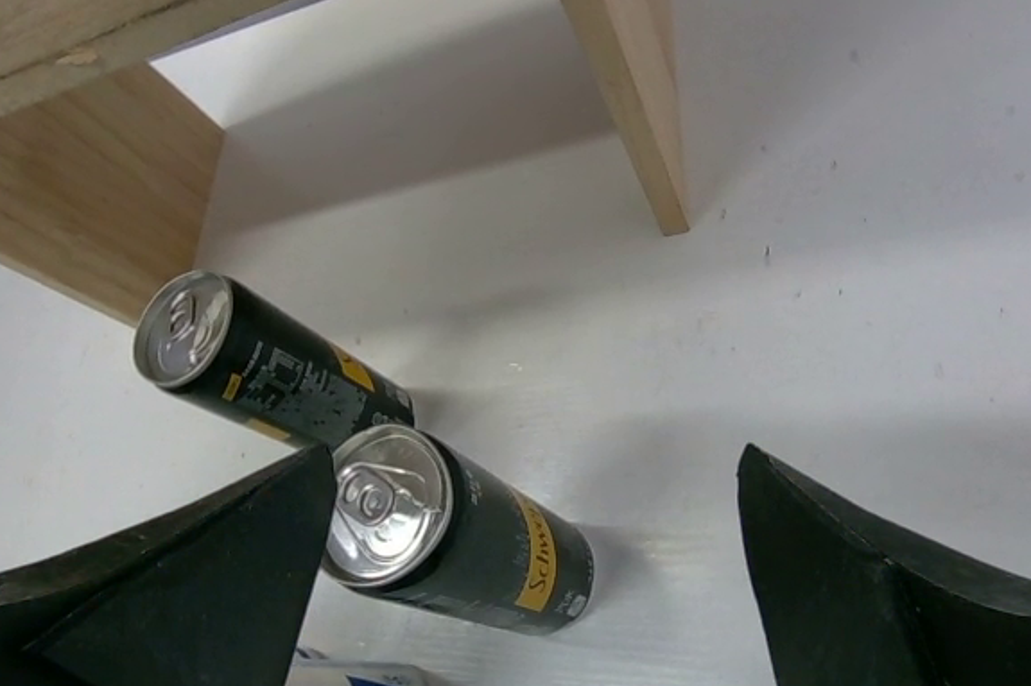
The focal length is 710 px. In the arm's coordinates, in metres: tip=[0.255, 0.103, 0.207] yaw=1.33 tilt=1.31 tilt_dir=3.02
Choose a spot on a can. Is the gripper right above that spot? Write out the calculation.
Can: at (214, 343)
Going straight down, the gripper lands at: (721, 582)
Error right in the picture ≈ -0.167 m
Error up in the picture ≈ 0.082 m
Picture right, in the arm's axes = (cos(yaw), sin(yaw)) = (cos(1.33), sin(1.33)) = (0.238, 0.971)
Picture up, in the arm's axes = (-sin(yaw), cos(yaw)) = (-0.971, 0.238)
Move = error right * picture right + error up * picture up = -0.167 * (0.238, 0.971) + 0.082 * (-0.971, 0.238) = (-0.119, -0.143) m
Goal = tip + move = (0.255, 0.103) + (-0.119, -0.143) = (0.136, -0.040) m
Length of the move = sqrt((-0.119)^2 + (-0.143)^2) = 0.186 m
Lined up (within 0.02 m)? 0.186 >= 0.02, so no
